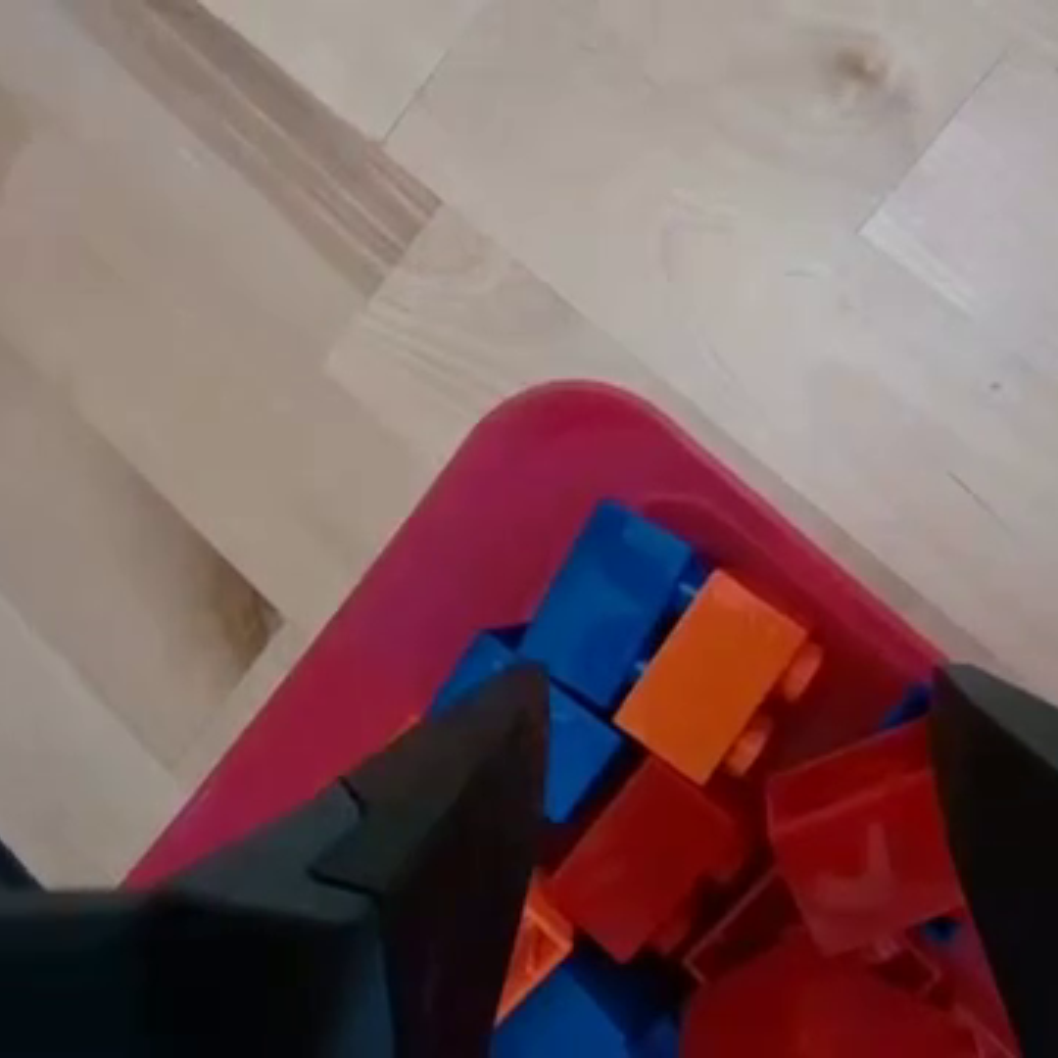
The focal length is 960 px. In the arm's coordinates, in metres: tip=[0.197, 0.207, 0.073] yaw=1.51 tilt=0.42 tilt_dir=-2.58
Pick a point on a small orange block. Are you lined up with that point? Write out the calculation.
Small orange block: pixel (718, 665)
Going straight down, the gripper lands at: (785, 645)
Offset right in the picture ≈ -0.010 m
Offset up in the picture ≈ -0.003 m
Picture right, in the arm's axes = (cos(yaw), sin(yaw)) = (cos(1.51), sin(1.51)) = (0.061, 0.998)
Picture up, in the arm's axes = (-sin(yaw), cos(yaw)) = (-0.998, 0.061)
Move = offset right × picture right + offset up × picture up = -0.010 × (0.061, 0.998) + (-0.003) × (-0.998, 0.061) = (0.002, -0.010) m
Goal = tip + move = (0.197, 0.207) + (0.002, -0.010) = (0.199, 0.197) m
Length of the move = √(0.002² + (-0.010)²) = 0.010 m
Lined up (within 0.02 m)? 0.010 < 0.02, so yes
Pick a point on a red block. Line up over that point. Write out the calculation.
Red block: pixel (659, 847)
Going straight down, the gripper lands at: (785, 645)
Offset right in the picture ≈ -0.020 m
Offset up in the picture ≈ -0.034 m
Picture right, in the arm's axes = (cos(yaw), sin(yaw)) = (cos(1.51), sin(1.51)) = (0.061, 0.998)
Picture up, in the arm's axes = (-sin(yaw), cos(yaw)) = (-0.998, 0.061)
Move = offset right × picture right + offset up × picture up = -0.020 × (0.061, 0.998) + (-0.034) × (-0.998, 0.061) = (0.033, -0.022) m
Goal = tip + move = (0.197, 0.207) + (0.033, -0.022) = (0.230, 0.185) m
Length of the move = √(0.033² + (-0.022)²) = 0.040 m
Lined up already (within 0.02 m)? 0.040 ≥ 0.02, so no
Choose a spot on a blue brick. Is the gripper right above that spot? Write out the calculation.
Blue brick: pixel (627, 577)
Going straight down, the gripper lands at: (785, 645)
Offset right in the picture ≈ -0.026 m
Offset up in the picture ≈ 0.010 m
Picture right, in the arm's axes = (cos(yaw), sin(yaw)) = (cos(1.51), sin(1.51)) = (0.061, 0.998)
Picture up, in the arm's axes = (-sin(yaw), cos(yaw)) = (-0.998, 0.061)
Move = offset right × picture right + offset up × picture up = -0.026 × (0.061, 0.998) + 0.010 × (-0.998, 0.061) = (-0.012, -0.025) m
Goal = tip + move = (0.197, 0.207) + (-0.012, -0.025) = (0.185, 0.182) m
Length of the move = √((-0.012)² + (-0.025)²) = 0.028 m
Lined up (within 0.02 m)? 0.028 ≥ 0.02, so no
